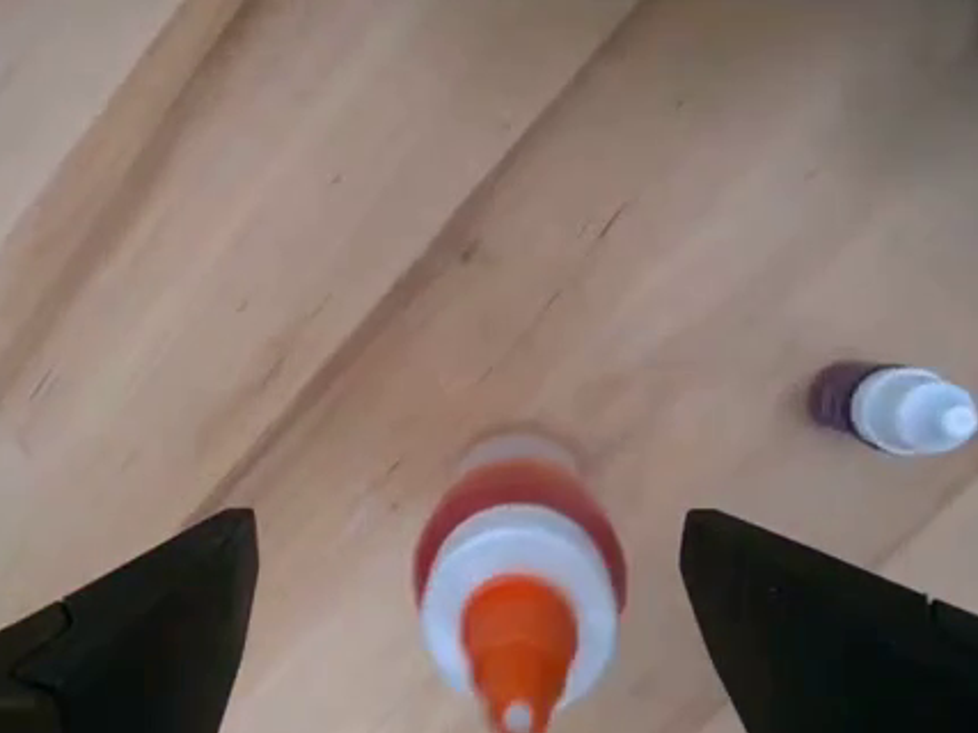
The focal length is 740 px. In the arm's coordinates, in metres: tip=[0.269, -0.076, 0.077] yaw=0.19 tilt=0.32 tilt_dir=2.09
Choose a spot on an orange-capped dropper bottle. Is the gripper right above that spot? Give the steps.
Orange-capped dropper bottle: pixel (516, 601)
Going straight down, the gripper lands at: (475, 548)
Error right in the picture: about 0.006 m
Error up in the picture: about -0.004 m
Picture right, in the arm's axes = (cos(yaw), sin(yaw)) = (cos(0.19), sin(0.19)) = (0.982, 0.189)
Picture up, in the arm's axes = (-sin(yaw), cos(yaw)) = (-0.189, 0.982)
Move = error right * picture right + error up * picture up = 0.006 * (0.982, 0.189) + (-0.004) * (-0.189, 0.982) = (0.007, -0.003) m
Goal = tip + move = (0.269, -0.076) + (0.007, -0.003) = (0.276, -0.079) m
Length of the move = sqrt(0.007^2 + (-0.003)^2) = 0.008 m
Lined up (within 0.02 m)? 0.008 < 0.02, so yes
